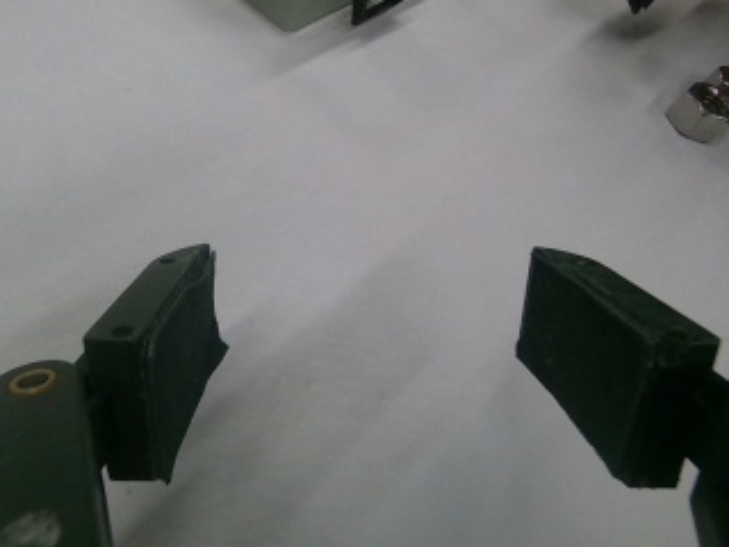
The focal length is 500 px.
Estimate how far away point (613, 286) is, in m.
0.08
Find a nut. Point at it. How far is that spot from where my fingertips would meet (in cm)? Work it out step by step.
Where the fingertips would meet: at (363, 282), depth ≈ 11.2 cm
Nut: at (702, 112), depth ≈ 18.9 cm
Ahead = object depth - fingertip depth = 18.9 - 11.2 = 7.7 cm
Right of the fingertips ≈ 13.8 cm
Down from the fingertips ≈ -6.4 cm
Distance = sqrt(ahead^2 + right^2 + down^2) = sqrt(7.7^2 + 13.8^2 + (-6.4)^2) = 17.0 cm
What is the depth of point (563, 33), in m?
0.22
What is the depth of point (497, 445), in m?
0.12
